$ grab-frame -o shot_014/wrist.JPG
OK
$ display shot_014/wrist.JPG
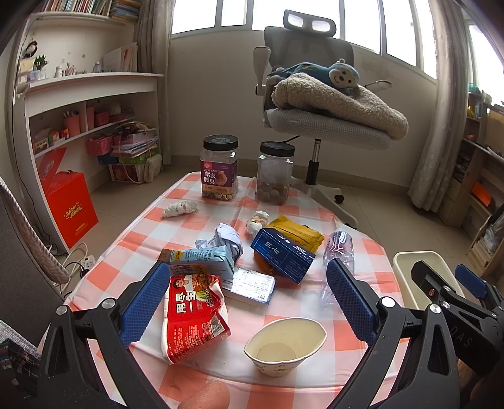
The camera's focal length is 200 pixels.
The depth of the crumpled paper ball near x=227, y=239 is 0.310 m.
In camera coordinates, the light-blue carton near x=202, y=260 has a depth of 0.268 m.
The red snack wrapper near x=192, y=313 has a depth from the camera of 0.219 m.
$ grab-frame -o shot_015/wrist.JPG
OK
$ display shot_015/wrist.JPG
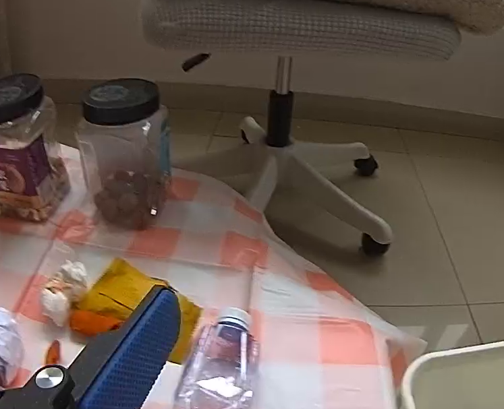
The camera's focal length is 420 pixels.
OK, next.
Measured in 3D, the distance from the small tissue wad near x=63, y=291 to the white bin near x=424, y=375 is 0.367 m.
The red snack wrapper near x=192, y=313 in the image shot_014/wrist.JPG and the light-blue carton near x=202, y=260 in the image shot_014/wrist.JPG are 0.080 m apart.
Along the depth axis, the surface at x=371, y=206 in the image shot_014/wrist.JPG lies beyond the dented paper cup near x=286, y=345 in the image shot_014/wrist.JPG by 0.908 m.
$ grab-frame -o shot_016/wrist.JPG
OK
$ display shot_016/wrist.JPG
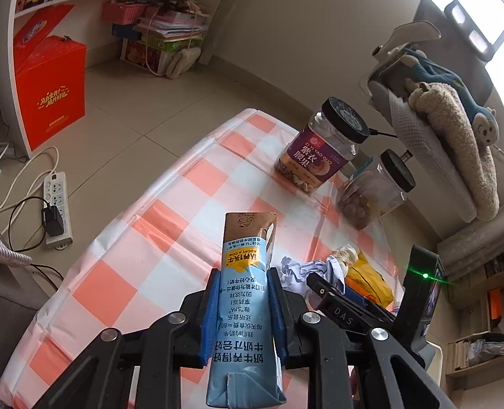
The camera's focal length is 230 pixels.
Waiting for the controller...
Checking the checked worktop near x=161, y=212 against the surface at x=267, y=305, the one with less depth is the surface at x=267, y=305.
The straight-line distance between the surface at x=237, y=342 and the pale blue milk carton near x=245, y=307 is 0.017 m.
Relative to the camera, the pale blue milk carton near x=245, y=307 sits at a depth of 0.093 m.
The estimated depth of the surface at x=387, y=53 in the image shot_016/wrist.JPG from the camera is 0.538 m.
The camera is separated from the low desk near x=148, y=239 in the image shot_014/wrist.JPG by 0.382 m.
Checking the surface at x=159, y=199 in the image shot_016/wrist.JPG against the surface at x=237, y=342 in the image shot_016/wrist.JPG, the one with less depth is the surface at x=237, y=342 in the image shot_016/wrist.JPG.
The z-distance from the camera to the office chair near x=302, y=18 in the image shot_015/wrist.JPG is 0.467 m.
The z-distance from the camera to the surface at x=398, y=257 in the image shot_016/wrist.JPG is 0.967 m.
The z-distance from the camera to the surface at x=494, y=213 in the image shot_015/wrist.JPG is 0.967 m.
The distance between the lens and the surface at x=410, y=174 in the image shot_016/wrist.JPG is 0.378 m.
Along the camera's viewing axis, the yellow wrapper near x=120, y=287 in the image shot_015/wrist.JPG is 0.407 m out.
